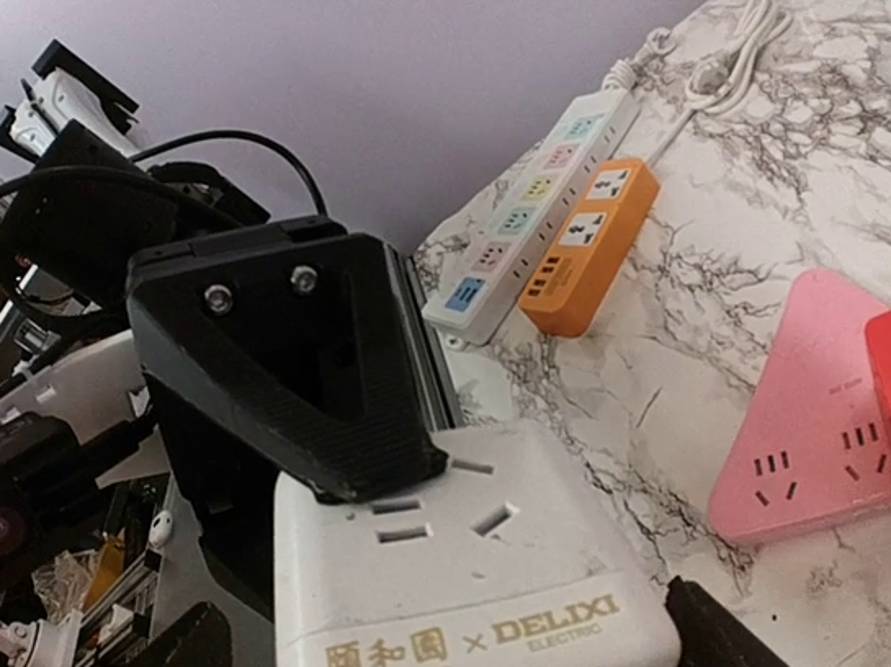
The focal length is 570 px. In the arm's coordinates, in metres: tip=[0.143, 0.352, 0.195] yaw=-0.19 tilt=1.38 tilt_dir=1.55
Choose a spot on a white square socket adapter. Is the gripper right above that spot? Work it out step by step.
White square socket adapter: at (473, 607)
Where the gripper would land: (436, 635)
Error right in the image ≈ 0.023 m
Error up in the image ≈ -0.007 m, after correcting for the viewing angle (in raw pixels, the point is above the landing spot)
Image right, in the arm's axes = (cos(yaw), sin(yaw)) = (cos(-0.19), sin(-0.19)) = (0.982, -0.189)
Image up, in the arm's axes = (-sin(yaw), cos(yaw)) = (0.189, 0.982)
Move = error right × image right + error up × image up = 0.023 × (0.982, -0.189) + (-0.007) × (0.189, 0.982) = (0.021, -0.011) m
Goal = tip + move = (0.143, 0.352) + (0.021, -0.011) = (0.164, 0.341) m
Length of the move = √(0.021² + (-0.011)²) = 0.024 m
Lined up (within 0.02 m)? 0.024 ≥ 0.02, so no
